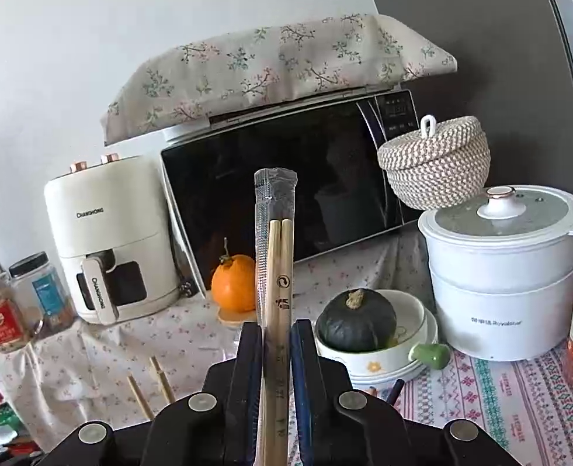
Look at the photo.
[request] The surface at 544,95: more than 0.8 metres from the lens or not? Return a boolean.
[reply] false
[request] The surface at 542,27 is how far from the camera? Use a full sentence.
[reply] The camera sees the surface at 542,27 at a depth of 0.408 metres.
[request] nearer the camera? the surface at 84,138 or the surface at 81,187
Use a full sentence.
[reply] In the depth comparison of the surface at 84,138 and the surface at 81,187, the closer one is the surface at 81,187.
[request] I'm trying to figure out how much farther back the surface at 124,315 is than the surface at 323,27. Any idea? Use a full sentence.
[reply] Measured from the camera, the surface at 124,315 sits behind the surface at 323,27 by 0.085 metres.
[request] What's the range from the camera to the surface at 176,142? Use a full sentence.
[reply] The camera is separated from the surface at 176,142 by 0.534 metres.
[request] What distance is there between the surface at 124,315 and the surface at 81,187? Use a full sentence.
[reply] The Euclidean distance from the surface at 124,315 to the surface at 81,187 measures 0.243 metres.
